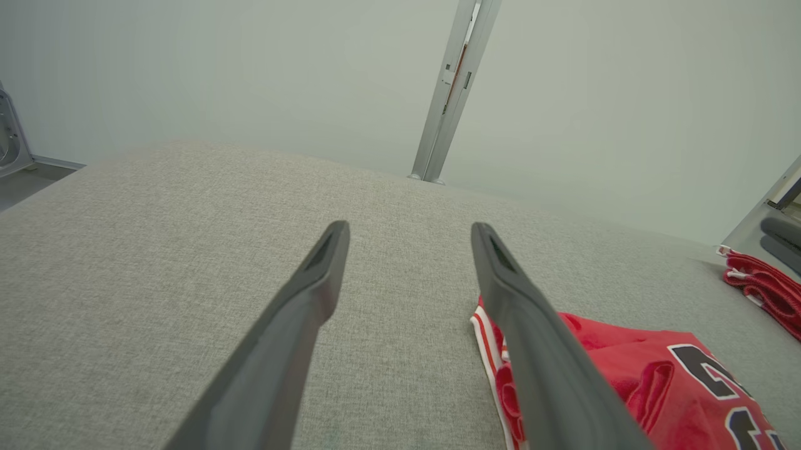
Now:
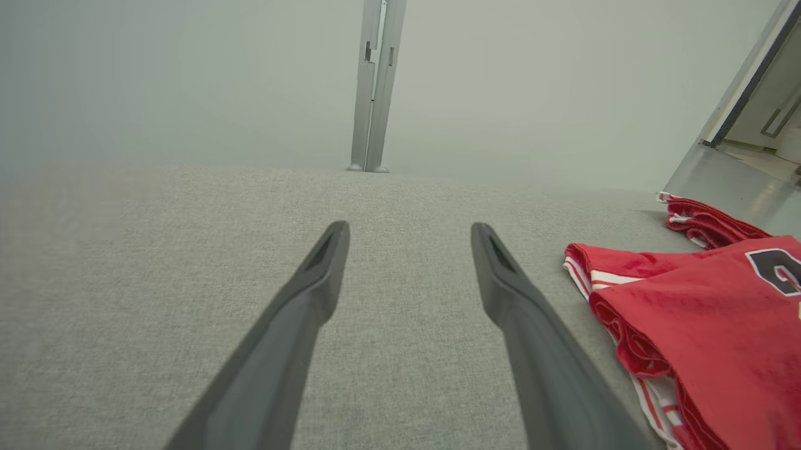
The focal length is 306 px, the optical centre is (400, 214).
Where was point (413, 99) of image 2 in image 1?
[481, 120]
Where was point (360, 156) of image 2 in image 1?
[421, 166]
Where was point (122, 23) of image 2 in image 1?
[239, 22]
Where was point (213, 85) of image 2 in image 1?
[304, 86]
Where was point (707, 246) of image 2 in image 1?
[763, 305]
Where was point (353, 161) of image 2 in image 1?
[414, 170]
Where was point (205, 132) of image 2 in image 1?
[289, 125]
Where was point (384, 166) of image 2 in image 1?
[442, 179]
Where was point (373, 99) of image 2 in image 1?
[443, 115]
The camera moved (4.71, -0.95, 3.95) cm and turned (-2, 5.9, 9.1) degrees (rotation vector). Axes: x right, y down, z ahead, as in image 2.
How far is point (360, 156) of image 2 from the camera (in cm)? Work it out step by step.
Same point in image 1: (421, 166)
Lens distortion: small
With the camera's turn undone = (421, 166) rotated by (2, -5.9, -9.1) degrees = (381, 155)
Shift in x = 381 - 360 = 21 px
Pixels from centre = 381 - 400 = -19 px
Depth = (focal length · move right - pixels from centre · move ahead) / shift = (306 · 4.71 - (-19) · 3.95) / 21 = (1441.26 - (-75.05)) / 21 = 1516.31 / 21 = 72.2 cm
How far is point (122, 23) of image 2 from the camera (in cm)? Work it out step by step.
Same point in image 1: (239, 22)
Lens distortion: too large to triangulate
Depth by eye ≈ 49.9 cm
